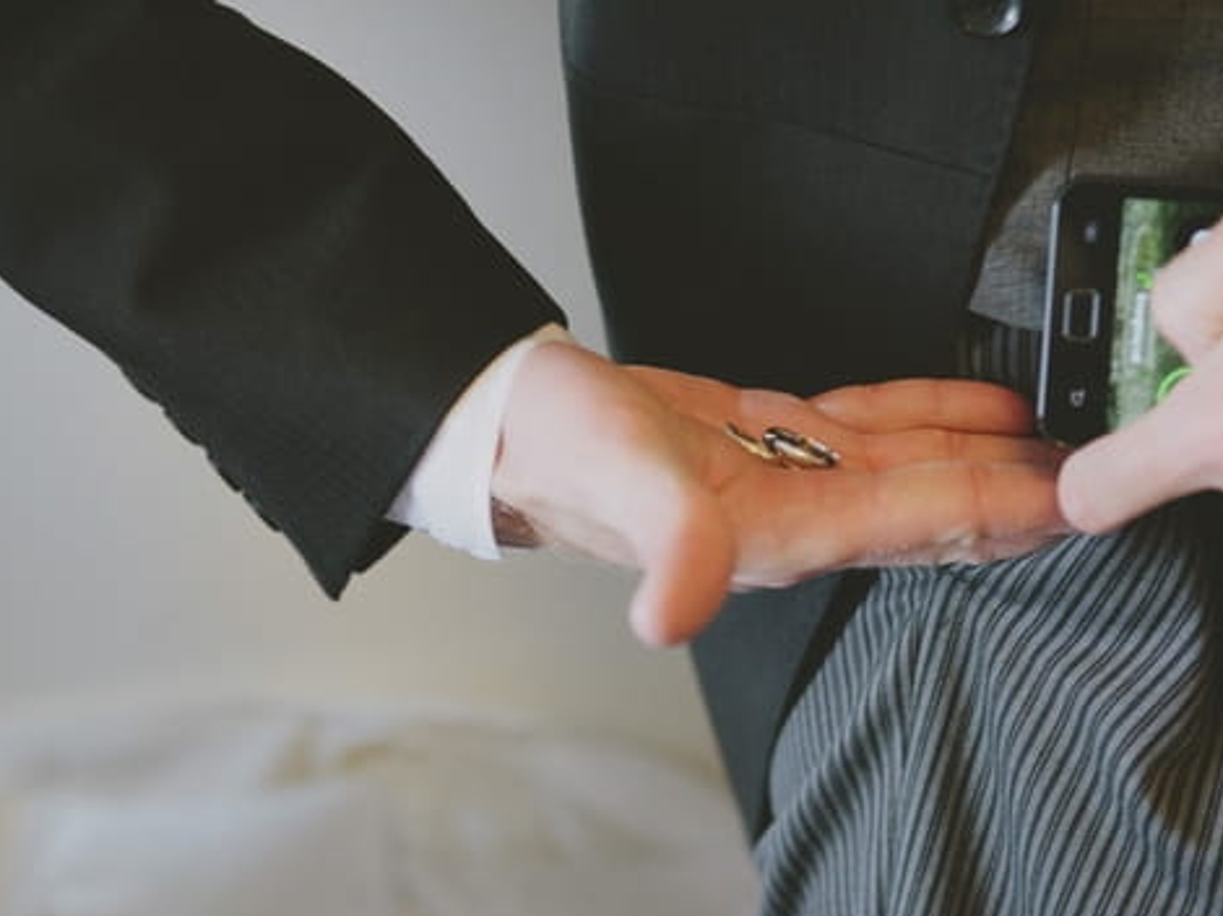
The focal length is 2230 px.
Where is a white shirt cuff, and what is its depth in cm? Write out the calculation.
Pixel: (467, 459)
Edge pixels: (433, 534), (547, 326)
Size in pixels = sqrt((547 - 433)**2 + (534 - 326)**2) = 237 px
Actual size ~ 7.5 cm
Depth = focal length * actual size / size in pixels = 2230 * 7.5 / 237 = 70.6 cm
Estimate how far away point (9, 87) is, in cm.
68.8
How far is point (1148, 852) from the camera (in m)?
0.72
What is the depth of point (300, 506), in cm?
72.4
